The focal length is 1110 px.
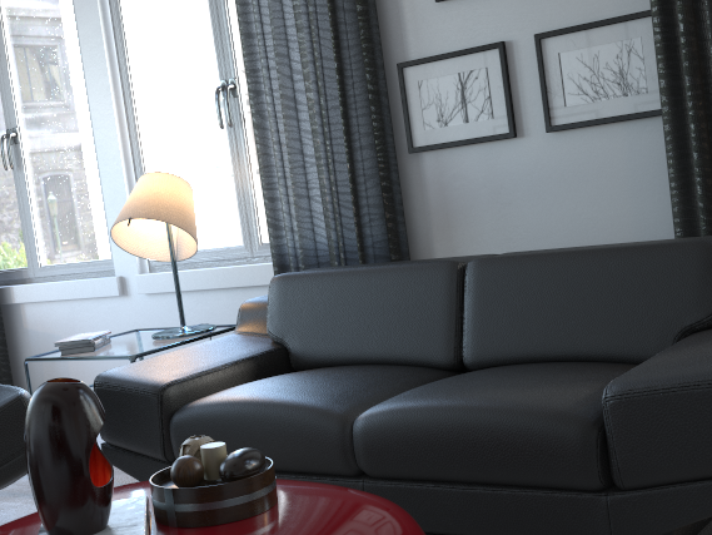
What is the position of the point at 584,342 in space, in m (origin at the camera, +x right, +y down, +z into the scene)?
(0.60, 0.20, 2.94)

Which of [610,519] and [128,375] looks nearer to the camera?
[610,519]

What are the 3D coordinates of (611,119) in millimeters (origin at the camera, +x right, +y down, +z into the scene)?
(813, -471, 3571)

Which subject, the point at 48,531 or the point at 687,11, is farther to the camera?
the point at 687,11

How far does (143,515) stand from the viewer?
2045 millimetres

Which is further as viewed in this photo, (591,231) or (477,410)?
(591,231)

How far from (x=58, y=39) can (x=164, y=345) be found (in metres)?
1.92

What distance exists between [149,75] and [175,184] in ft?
3.29

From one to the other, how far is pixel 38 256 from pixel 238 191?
136cm

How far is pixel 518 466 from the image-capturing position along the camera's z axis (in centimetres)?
246

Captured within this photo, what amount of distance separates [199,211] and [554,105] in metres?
1.73

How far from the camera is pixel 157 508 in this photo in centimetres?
208

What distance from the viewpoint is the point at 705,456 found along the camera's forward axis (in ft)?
7.29

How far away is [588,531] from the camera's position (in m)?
2.40

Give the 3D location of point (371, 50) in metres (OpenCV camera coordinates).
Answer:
(0.05, -0.78, 3.98)

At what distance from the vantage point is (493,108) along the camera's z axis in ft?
12.5

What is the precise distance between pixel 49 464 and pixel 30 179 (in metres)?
3.67

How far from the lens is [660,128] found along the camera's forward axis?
351 centimetres

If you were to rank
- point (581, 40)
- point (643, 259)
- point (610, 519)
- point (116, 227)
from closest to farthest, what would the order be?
point (610, 519) → point (643, 259) → point (581, 40) → point (116, 227)

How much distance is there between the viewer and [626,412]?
230cm

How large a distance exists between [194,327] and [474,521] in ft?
6.07

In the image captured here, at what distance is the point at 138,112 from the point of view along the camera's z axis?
191 inches

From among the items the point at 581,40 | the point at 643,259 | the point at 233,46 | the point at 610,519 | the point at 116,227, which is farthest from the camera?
the point at 233,46
